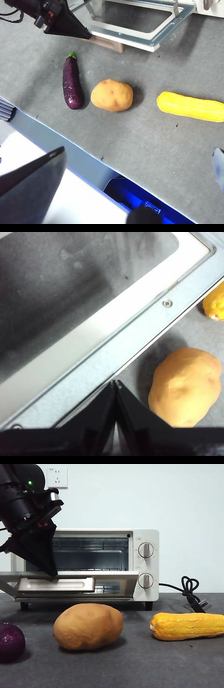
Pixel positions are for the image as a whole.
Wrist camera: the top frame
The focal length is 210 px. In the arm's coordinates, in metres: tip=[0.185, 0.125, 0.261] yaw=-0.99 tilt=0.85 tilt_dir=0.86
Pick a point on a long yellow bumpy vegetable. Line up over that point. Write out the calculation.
Long yellow bumpy vegetable: at (195, 106)
Going straight down, the gripper lands at: (183, 187)
Error right in the picture: about 0.034 m
Error up in the picture: about 0.125 m
Picture right, in the arm's axes = (cos(yaw), sin(yaw)) = (cos(-0.99), sin(-0.99)) = (0.549, -0.836)
Picture up, in the arm's axes = (-sin(yaw), cos(yaw)) = (0.836, 0.549)
Move = error right * picture right + error up * picture up = 0.034 * (0.549, -0.836) + 0.125 * (0.836, 0.549) = (0.123, 0.040) m
Target = tip + move = (0.185, 0.125) + (0.123, 0.040) = (0.308, 0.165) m
Distance to move = sqrt(0.123^2 + 0.040^2) = 0.129 m
Lined up before moving (within 0.02 m)? 0.129 >= 0.02, so no
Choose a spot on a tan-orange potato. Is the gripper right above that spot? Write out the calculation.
Tan-orange potato: at (111, 94)
Going straight down, the gripper lands at: (183, 187)
Error right in the picture: about -0.116 m
Error up in the picture: about 0.164 m
Picture right, in the arm's axes = (cos(yaw), sin(yaw)) = (cos(-0.99), sin(-0.99)) = (0.549, -0.836)
Picture up, in the arm's axes = (-sin(yaw), cos(yaw)) = (0.836, 0.549)
Move = error right * picture right + error up * picture up = -0.116 * (0.549, -0.836) + 0.164 * (0.836, 0.549) = (0.073, 0.187) m
Target = tip + move = (0.185, 0.125) + (0.073, 0.187) = (0.258, 0.312) m
Distance to move = sqrt(0.073^2 + 0.187^2) = 0.201 m
Lined up (within 0.02 m)? 0.201 >= 0.02, so no
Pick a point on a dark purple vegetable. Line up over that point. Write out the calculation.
Dark purple vegetable: at (73, 83)
Going straight down, the gripper lands at: (183, 187)
Error right in the picture: about -0.224 m
Error up in the picture: about 0.221 m
Picture right, in the arm's axes = (cos(yaw), sin(yaw)) = (cos(-0.99), sin(-0.99)) = (0.549, -0.836)
Picture up, in the arm's axes = (-sin(yaw), cos(yaw)) = (0.836, 0.549)
Move = error right * picture right + error up * picture up = -0.224 * (0.549, -0.836) + 0.221 * (0.836, 0.549) = (0.062, 0.309) m
Target = tip + move = (0.185, 0.125) + (0.062, 0.309) = (0.247, 0.434) m
Distance to move = sqrt(0.062^2 + 0.309^2) = 0.315 m
Lined up before moving (within 0.02 m)? 0.315 >= 0.02, so no
